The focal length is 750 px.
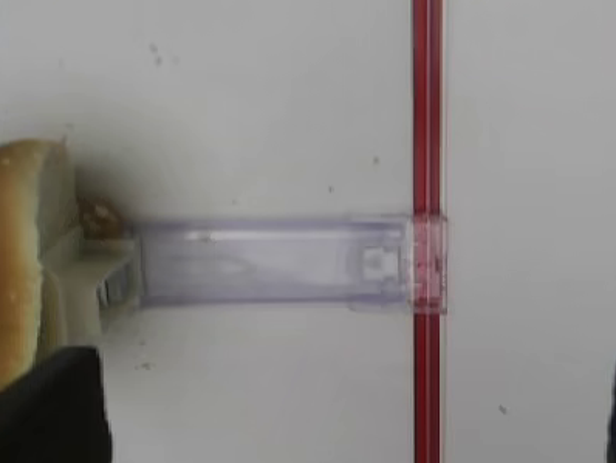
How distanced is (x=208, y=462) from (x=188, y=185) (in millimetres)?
116

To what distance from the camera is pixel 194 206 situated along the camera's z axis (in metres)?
0.282

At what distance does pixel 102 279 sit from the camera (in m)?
0.255

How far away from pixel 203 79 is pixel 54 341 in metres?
0.100

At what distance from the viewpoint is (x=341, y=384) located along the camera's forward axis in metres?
0.299

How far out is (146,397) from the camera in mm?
309

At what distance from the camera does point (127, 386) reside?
30.8 centimetres

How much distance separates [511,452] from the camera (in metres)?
0.302

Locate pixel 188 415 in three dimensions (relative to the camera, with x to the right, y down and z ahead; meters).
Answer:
(-0.047, 0.073, 0.309)

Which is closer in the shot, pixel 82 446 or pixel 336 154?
pixel 82 446

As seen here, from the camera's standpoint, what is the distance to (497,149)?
265 millimetres

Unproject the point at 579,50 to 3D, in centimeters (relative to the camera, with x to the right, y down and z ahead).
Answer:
(9.3, -6.2, 25.2)

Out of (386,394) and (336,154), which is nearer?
(336,154)

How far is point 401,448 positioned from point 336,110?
138 millimetres

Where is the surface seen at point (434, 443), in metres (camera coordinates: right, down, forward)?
(0.051, 0.085, 0.304)

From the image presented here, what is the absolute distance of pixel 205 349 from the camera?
300mm

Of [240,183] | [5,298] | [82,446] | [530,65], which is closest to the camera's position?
[82,446]

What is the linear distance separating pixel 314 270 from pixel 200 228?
0.045 meters

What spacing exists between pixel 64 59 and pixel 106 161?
0.038 meters

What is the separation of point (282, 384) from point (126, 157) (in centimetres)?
10.6

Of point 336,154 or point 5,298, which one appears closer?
point 5,298

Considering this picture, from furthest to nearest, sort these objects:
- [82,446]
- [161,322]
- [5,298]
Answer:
[161,322] > [5,298] > [82,446]

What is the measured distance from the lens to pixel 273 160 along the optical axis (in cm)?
27.4
